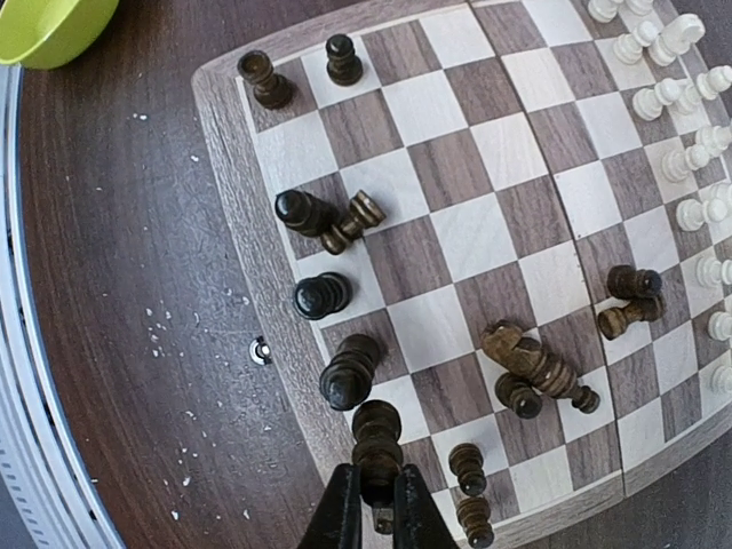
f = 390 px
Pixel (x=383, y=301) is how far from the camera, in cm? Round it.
16 cm
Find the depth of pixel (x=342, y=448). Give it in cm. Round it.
16 cm
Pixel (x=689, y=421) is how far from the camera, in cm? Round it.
15 cm
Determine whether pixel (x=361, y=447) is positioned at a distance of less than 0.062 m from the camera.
nope
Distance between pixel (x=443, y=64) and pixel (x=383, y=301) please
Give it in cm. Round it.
11 cm
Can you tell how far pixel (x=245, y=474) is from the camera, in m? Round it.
0.19 m
